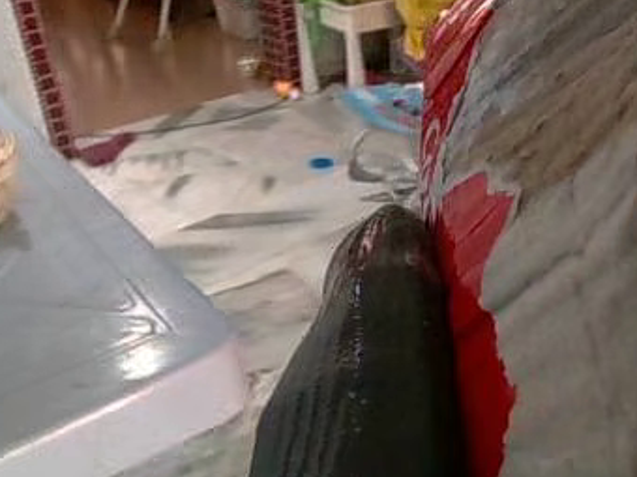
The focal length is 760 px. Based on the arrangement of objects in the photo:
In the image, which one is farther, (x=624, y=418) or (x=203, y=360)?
(x=203, y=360)

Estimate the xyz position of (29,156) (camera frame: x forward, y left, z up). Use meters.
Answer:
(0.648, 0.241, 0.070)

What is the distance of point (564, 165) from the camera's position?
0.068 metres

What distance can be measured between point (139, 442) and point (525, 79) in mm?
326

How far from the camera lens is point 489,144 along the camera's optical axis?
7.9 centimetres

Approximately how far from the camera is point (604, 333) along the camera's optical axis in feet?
0.209

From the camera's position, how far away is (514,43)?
8.4 cm

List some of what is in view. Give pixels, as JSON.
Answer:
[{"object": "wrapper", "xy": [572, 229]}]

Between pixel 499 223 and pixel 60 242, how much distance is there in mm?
479

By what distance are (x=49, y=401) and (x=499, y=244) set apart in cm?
34.2

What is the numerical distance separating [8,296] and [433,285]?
1.421 feet

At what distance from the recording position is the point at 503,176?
7.4 cm

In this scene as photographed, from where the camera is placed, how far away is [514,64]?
82 mm

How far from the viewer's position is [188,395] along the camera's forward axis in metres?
0.376

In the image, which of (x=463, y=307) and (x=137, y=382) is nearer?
(x=463, y=307)

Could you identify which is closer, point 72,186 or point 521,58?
point 521,58

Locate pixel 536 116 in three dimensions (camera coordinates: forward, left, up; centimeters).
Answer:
(7.4, -2.2, 1.2)

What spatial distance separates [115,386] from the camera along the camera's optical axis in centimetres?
37.3
